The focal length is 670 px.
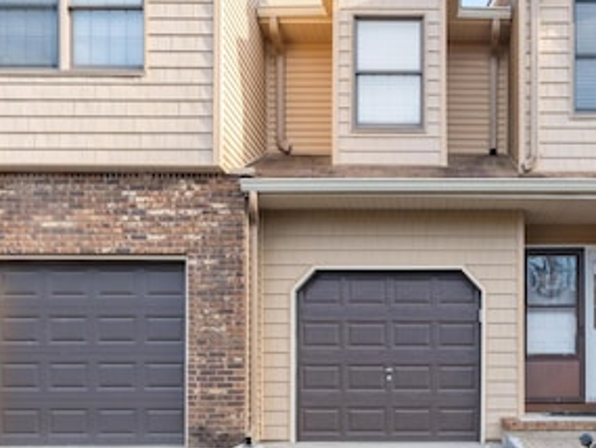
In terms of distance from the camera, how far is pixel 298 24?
10.6 meters

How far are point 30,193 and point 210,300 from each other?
2.62 meters

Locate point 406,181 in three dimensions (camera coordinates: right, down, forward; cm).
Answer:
(136, -53, 836)

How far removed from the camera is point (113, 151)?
9.19 metres

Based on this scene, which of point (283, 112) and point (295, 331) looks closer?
point (295, 331)

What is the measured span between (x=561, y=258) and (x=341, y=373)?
3.72 m

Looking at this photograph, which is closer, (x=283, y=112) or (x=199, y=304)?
(x=199, y=304)

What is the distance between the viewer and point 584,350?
9.19 m

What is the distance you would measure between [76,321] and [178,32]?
391 cm

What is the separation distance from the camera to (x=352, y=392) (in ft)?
29.6

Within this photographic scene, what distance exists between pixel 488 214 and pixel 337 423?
3.51m

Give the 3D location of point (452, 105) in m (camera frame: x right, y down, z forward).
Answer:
(2.46, -1.87, 10.61)

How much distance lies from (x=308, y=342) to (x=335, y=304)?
632mm

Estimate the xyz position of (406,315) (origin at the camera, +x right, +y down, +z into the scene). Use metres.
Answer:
(1.49, 1.24, 9.06)

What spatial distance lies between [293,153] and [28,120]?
3580mm

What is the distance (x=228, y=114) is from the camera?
30.5 ft

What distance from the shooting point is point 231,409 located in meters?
8.73

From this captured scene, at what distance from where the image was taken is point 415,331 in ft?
29.5

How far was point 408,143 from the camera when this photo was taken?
9537 mm

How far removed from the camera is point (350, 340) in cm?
915

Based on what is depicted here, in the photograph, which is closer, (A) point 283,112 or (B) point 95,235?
(B) point 95,235
